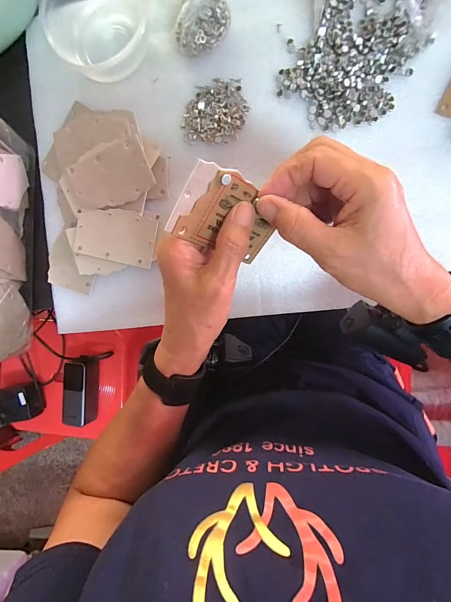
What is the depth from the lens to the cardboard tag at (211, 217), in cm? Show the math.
Edge pixels: (183, 190), (272, 235)
True size across the line of sight ≈ 7.2 cm
Size in the image = √((272 - 183)² + (235 - 190)²) = 100 px
Focal length ≈ 300 px
Depth = focal length · true size / size in the image = 300 · 7.2 / 100 = 21.6 cm
